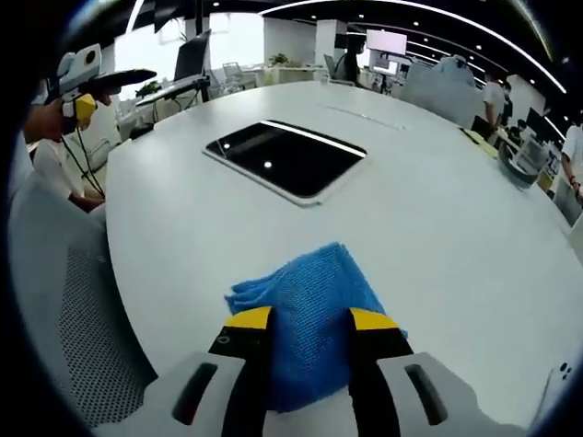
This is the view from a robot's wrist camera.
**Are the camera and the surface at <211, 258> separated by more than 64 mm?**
Yep.

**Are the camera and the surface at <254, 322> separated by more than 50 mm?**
Yep.

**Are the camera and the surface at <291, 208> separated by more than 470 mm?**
Nope.

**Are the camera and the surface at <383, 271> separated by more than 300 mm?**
Nope.

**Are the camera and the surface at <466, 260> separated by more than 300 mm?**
Nope.

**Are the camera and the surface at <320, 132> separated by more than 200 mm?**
Yep.

